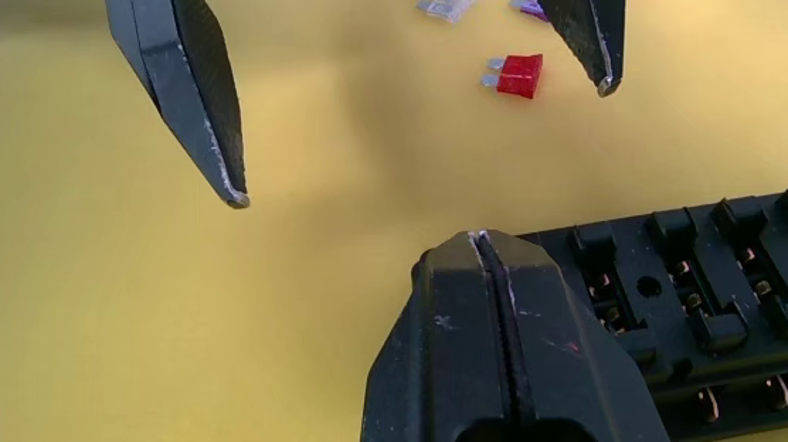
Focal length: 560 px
Moving the red fuse @ (519, 70) toward the small translucent fuse @ (449, 2): up or down, as seen in the picture?
=> Up.
Which side of the image should the red fuse @ (519, 70) move toward to become horizontally centred?
=> Left.
